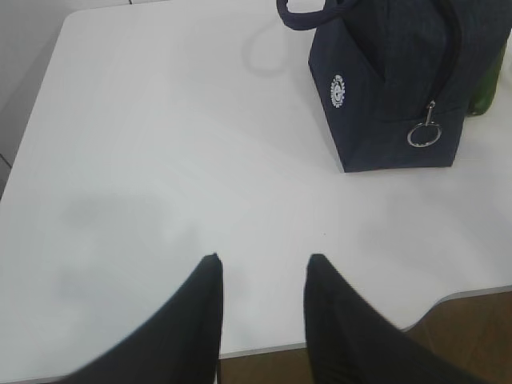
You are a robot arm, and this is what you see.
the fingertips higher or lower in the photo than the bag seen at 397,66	lower
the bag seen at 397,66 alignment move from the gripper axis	11.7 centimetres to the right, 4.4 centimetres up
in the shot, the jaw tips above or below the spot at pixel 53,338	above
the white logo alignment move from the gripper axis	8.8 centimetres to the right, 1.6 centimetres up
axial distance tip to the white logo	35.2 centimetres
